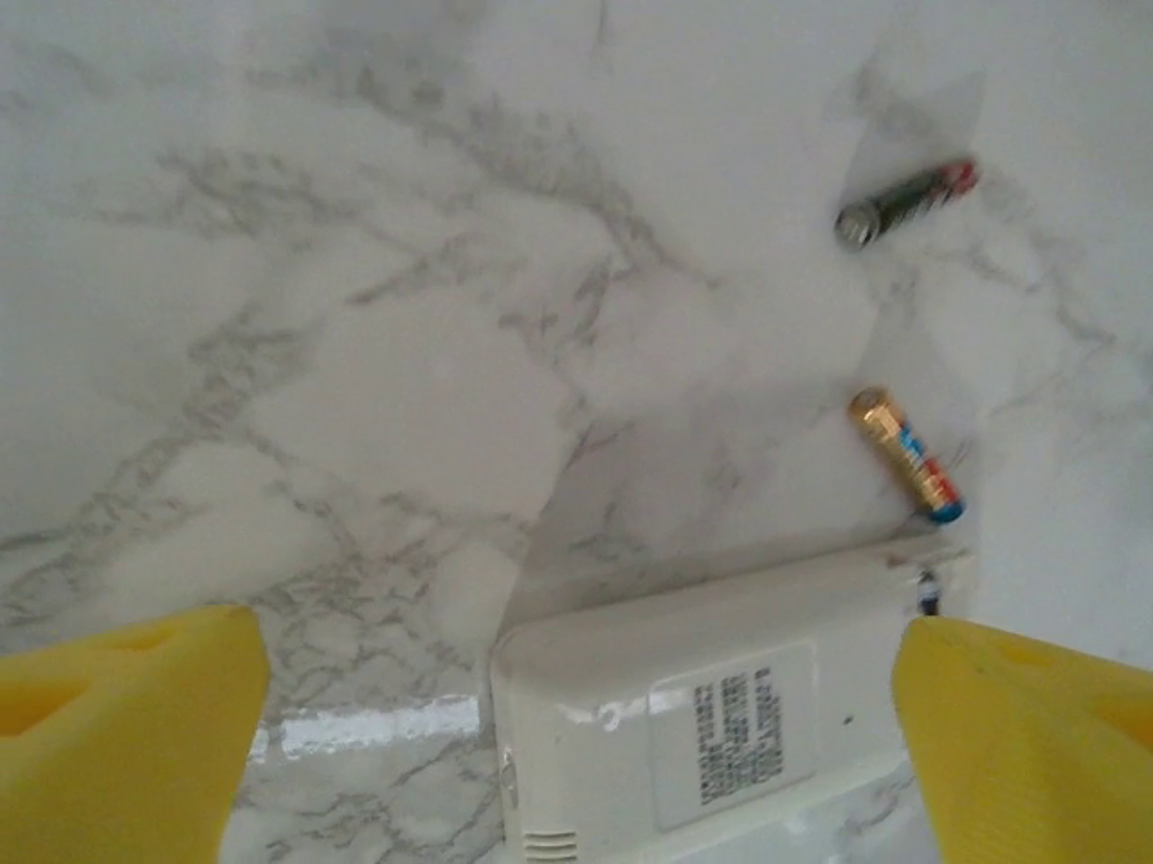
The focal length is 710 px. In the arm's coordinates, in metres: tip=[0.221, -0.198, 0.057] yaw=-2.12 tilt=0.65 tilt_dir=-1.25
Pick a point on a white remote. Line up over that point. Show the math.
White remote: pixel (721, 711)
Spot straight below the gripper: (474, 570)
Offset right in the picture ≈ 0.047 m
Offset up in the picture ≈ -0.029 m
Picture right, in the arm's axes = (cos(yaw), sin(yaw)) = (cos(-2.12), sin(-2.12)) = (-0.522, -0.853)
Picture up, in the arm's axes = (-sin(yaw), cos(yaw)) = (0.853, -0.522)
Move = offset right · picture right + offset up · picture up = 0.047 · (-0.522, -0.853) + (-0.029) · (0.853, -0.522) = (-0.049, -0.025) m
Goal = tip + move = (0.221, -0.198) + (-0.049, -0.025) = (0.172, -0.223) m
Distance to move = √((-0.049)² + (-0.025)²) = 0.055 m
Already lined up (within 0.02 m)? 0.055 ≥ 0.02, so no
